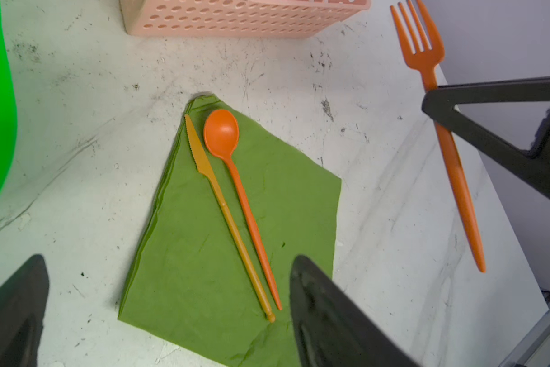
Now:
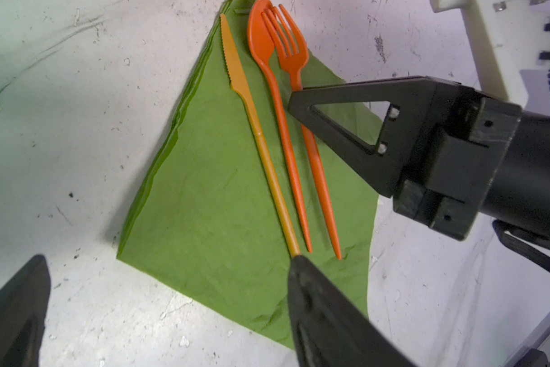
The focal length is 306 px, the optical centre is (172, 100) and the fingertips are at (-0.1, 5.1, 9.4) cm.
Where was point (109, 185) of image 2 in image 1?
[109, 263]
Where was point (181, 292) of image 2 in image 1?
[169, 340]
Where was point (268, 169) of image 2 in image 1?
[233, 232]
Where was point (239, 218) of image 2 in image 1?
[212, 275]
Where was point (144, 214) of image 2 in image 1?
[136, 281]
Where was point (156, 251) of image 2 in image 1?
[147, 310]
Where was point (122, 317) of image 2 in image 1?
[126, 365]
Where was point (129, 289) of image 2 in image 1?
[130, 342]
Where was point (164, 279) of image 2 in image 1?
[155, 331]
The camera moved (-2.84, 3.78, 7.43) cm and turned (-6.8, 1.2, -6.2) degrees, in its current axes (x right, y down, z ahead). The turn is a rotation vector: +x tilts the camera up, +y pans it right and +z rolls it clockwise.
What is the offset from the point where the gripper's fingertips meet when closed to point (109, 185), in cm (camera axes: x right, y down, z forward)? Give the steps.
Match in image 1: (109, 263)
Lens distortion: small, but non-square pixels can throw off triangulation
Depth by eye: about 16.9 cm
Right of the camera: about -3.5 cm
Down from the camera: about 4.4 cm
Offset = (right, down, depth) - fingertips = (-3.5, 4.4, 16.9) - (-0.1, 5.1, 9.4) = (-3.4, -0.7, 7.5) cm
Between the fingers? no
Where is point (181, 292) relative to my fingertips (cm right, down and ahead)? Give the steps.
Match in image 1: (169, 340)
Lens distortion: small
Without the rotation = (169, 340) rotated by (6.8, -1.2, 6.2) degrees = (141, 285)
Disparity in x = 141 - 181 = -40 px
Pixels from centre = 141 - 172 = -31 px
Depth = (focal length * move right - pixels from centre * move ahead) / disparity = (306 * (-2.84) - (-31) * 7.43) / (-40) = (-869.04 - (-230.33)) / (-40) = -638.71 / (-40) = 16.0 cm
Right of the camera: about 0.5 cm
Down from the camera: about 9.4 cm
Offset = (right, down, depth) - fingertips = (0.5, 9.4, 16.0) - (-0.1, 5.1, 9.4) = (0.6, 4.3, 6.6) cm
Between the fingers? no
